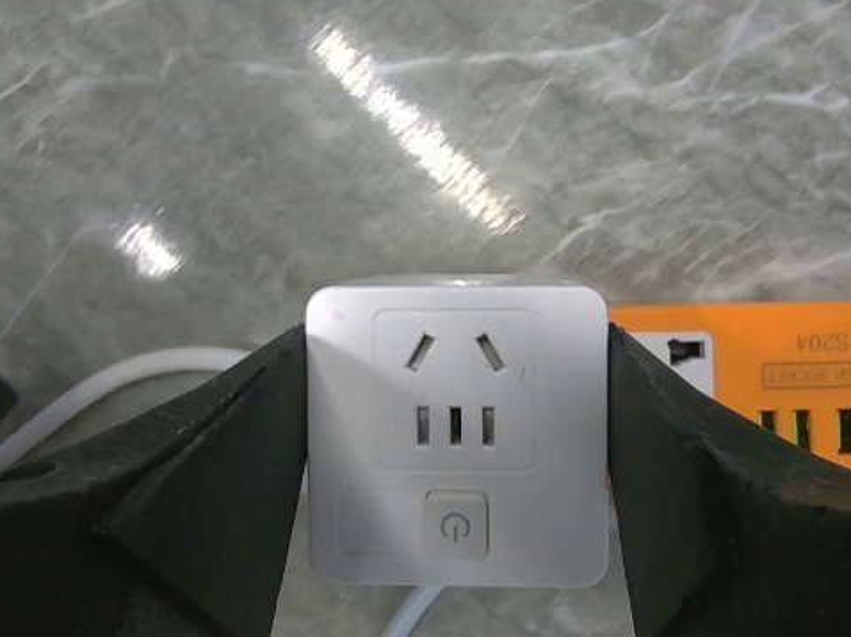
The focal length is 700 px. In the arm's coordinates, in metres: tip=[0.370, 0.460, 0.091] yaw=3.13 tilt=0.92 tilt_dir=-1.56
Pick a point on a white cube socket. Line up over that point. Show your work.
White cube socket: at (458, 387)
Going straight down, the gripper lands at: (456, 346)
Gap right in the image ≈ 0.002 m
Gap up in the image ≈ -0.007 m
Image right, in the arm's axes = (cos(yaw), sin(yaw)) = (cos(3.13), sin(3.13)) = (-1.000, 0.012)
Image up, in the arm's axes = (-sin(yaw), cos(yaw)) = (-0.012, -1.000)
Move = gap right × image right + gap up × image up = 0.002 × (-1.000, 0.012) + (-0.007) × (-0.012, -1.000) = (-0.002, 0.007) m
Target = tip + move = (0.370, 0.460) + (-0.002, 0.007) = (0.368, 0.467) m
Length of the move = √((-0.002)² + 0.007²) = 0.007 m
Already lined up (within 0.02 m)? 0.007 < 0.02, so yes
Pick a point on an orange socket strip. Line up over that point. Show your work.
Orange socket strip: at (830, 374)
Going straight down, the gripper lands at: (456, 346)
Gap right in the image ≈ 0.101 m
Gap up in the image ≈ -0.012 m
Image right, in the arm's axes = (cos(yaw), sin(yaw)) = (cos(3.13), sin(3.13)) = (-1.000, 0.012)
Image up, in the arm's axes = (-sin(yaw), cos(yaw)) = (-0.012, -1.000)
Move = gap right × image right + gap up × image up = 0.101 × (-1.000, 0.012) + (-0.012) × (-0.012, -1.000) = (-0.101, 0.013) m
Target = tip + move = (0.370, 0.460) + (-0.101, 0.013) = (0.269, 0.473) m
Length of the move = √((-0.101)² + 0.013²) = 0.102 m
Already lined up (within 0.02 m)? 0.102 ≥ 0.02, so no
